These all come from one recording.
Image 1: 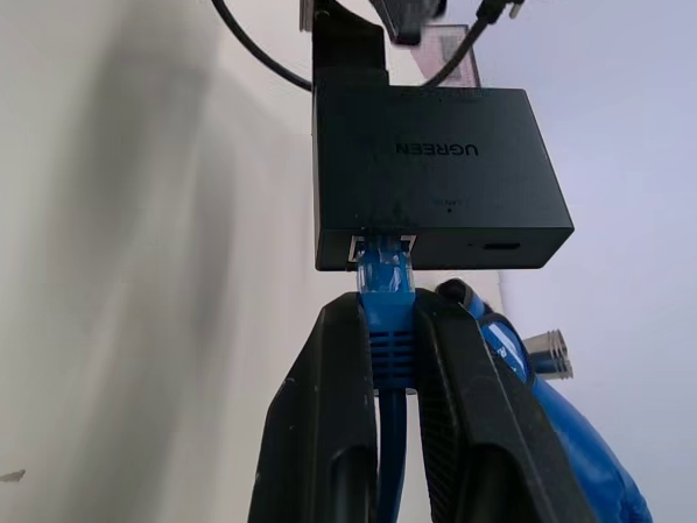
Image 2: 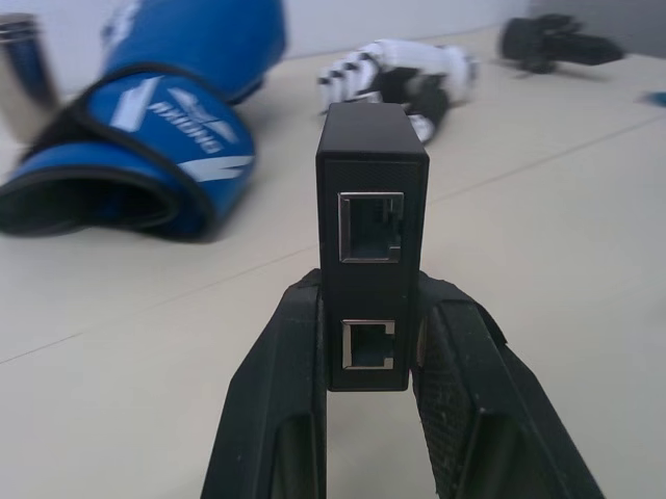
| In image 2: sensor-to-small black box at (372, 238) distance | 7.7 centimeters |
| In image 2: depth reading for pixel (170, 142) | 22.0 centimeters |
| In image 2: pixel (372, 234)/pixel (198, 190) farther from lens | pixel (198, 190) |
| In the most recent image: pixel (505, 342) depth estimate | 6.7 centimeters |
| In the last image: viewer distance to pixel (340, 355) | 8.7 centimeters |
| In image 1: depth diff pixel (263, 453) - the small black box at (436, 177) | -5.1 centimeters |
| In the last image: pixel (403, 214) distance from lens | 7.5 centimeters |
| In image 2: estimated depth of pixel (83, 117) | 23.0 centimeters |
